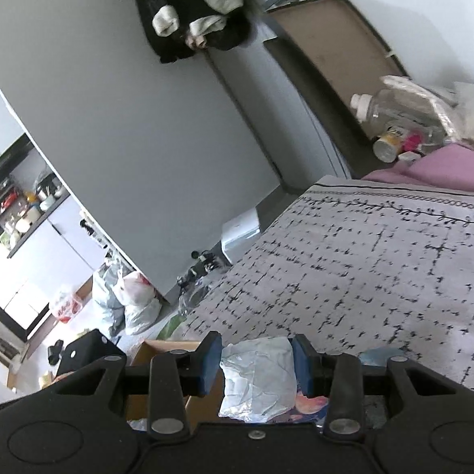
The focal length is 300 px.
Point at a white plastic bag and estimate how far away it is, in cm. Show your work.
Pixel: (132, 289)
Edge pixels: (133, 271), (133, 305)
Apparent size = 305 - 271 = 34 px
Physical size ≈ 16.6 cm
Depth = focal length * physical size / apparent size = 300 * 16.6 / 34 = 146.5 cm
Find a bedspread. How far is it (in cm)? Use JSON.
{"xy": [458, 280], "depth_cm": 30.9}
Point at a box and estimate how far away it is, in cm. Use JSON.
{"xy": [199, 409], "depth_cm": 26.6}
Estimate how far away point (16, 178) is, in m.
2.031
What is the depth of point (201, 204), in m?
1.469
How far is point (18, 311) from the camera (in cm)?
232.1
